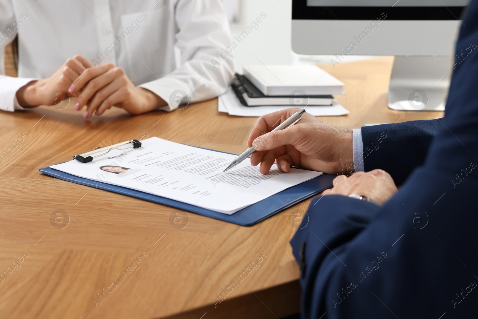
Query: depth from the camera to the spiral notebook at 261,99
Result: ~1.07 m
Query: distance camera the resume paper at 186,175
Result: ~0.74 m
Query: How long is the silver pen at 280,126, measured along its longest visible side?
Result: ~0.14 m
